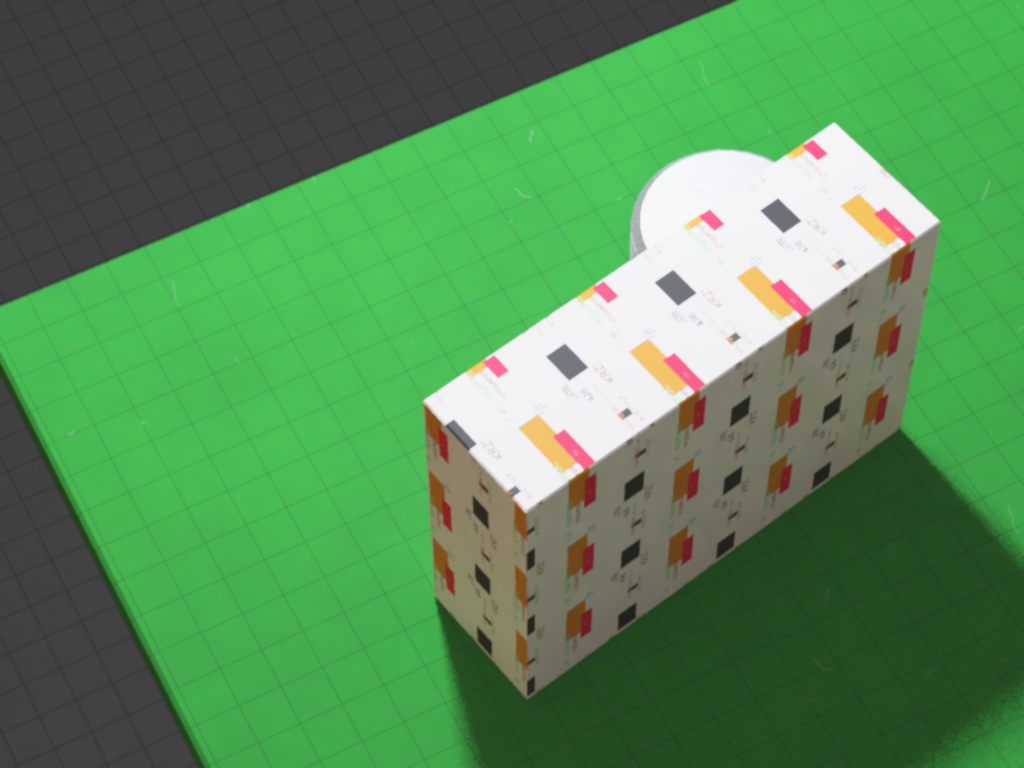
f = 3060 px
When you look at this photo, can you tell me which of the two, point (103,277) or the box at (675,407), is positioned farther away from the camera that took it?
Point (103,277), it's more distant.
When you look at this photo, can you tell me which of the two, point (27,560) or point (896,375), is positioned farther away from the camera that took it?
Point (27,560), it's more distant.
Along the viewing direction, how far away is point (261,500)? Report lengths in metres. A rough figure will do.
About 1.3 m.
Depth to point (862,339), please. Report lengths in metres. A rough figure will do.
1.2 m or so.
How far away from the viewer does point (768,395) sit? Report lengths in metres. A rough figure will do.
It's about 1.2 m away.
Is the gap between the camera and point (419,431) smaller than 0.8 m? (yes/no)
No
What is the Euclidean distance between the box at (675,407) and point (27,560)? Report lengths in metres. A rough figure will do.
I get 1.2 m.
